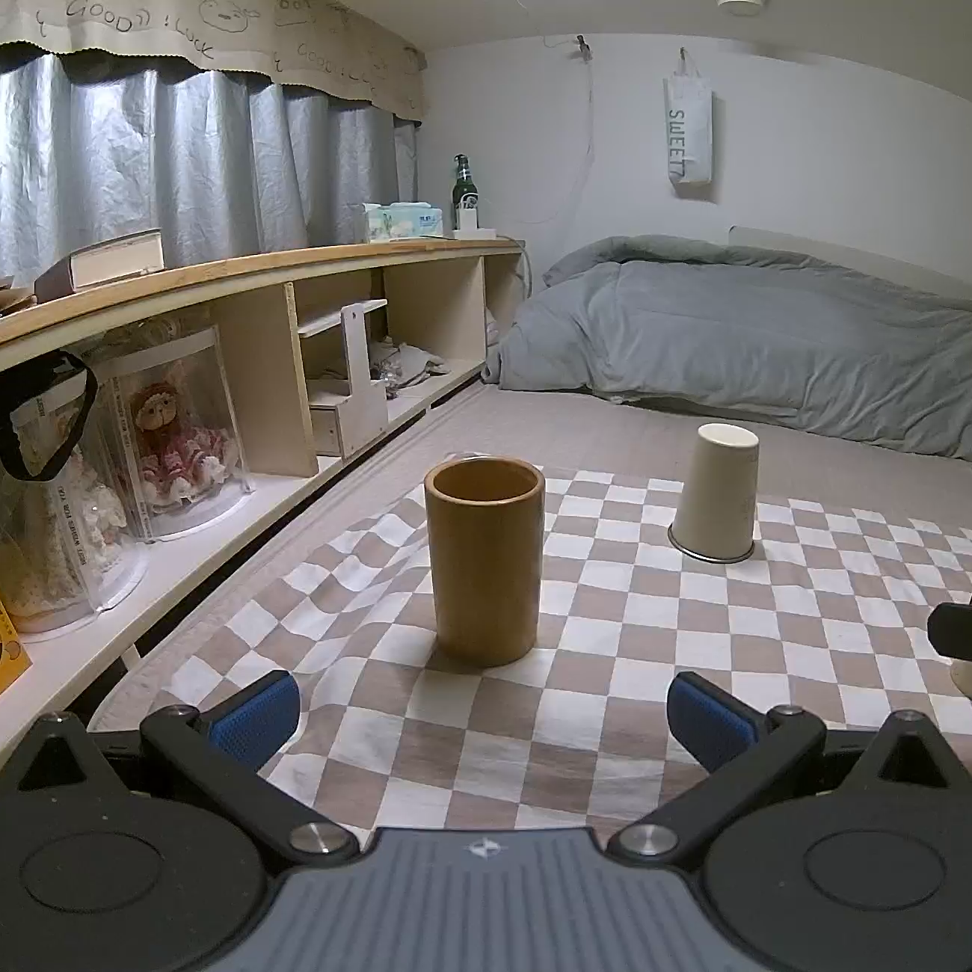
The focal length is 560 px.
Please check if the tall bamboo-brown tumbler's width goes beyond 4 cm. Yes.
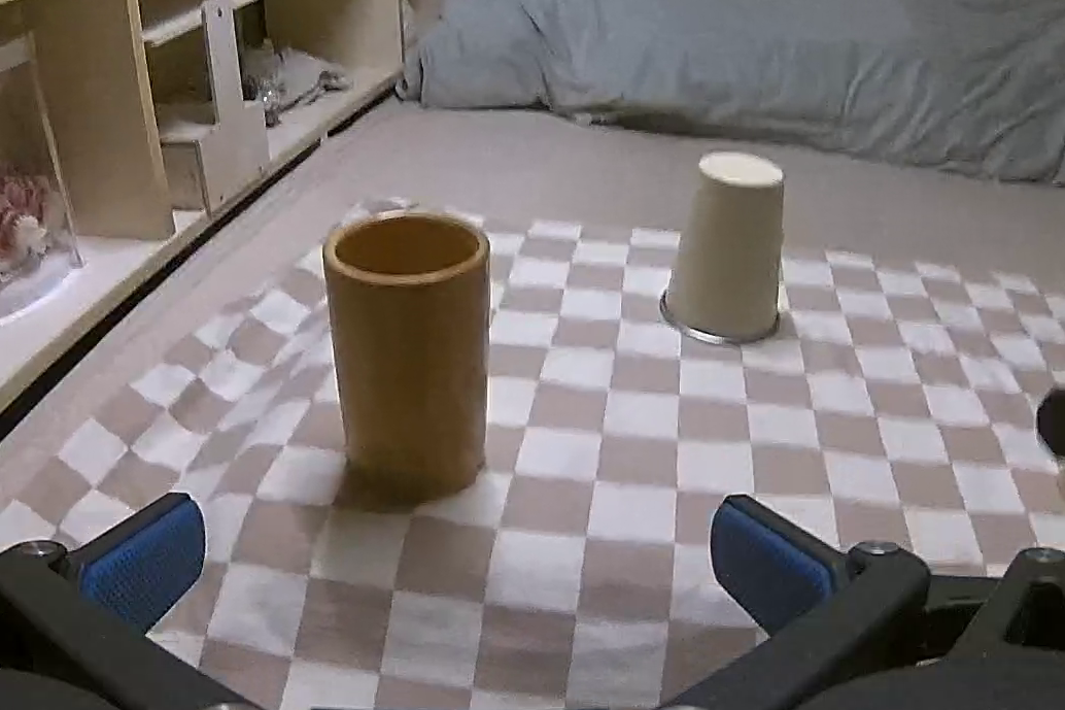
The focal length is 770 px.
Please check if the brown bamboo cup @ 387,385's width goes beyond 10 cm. No.
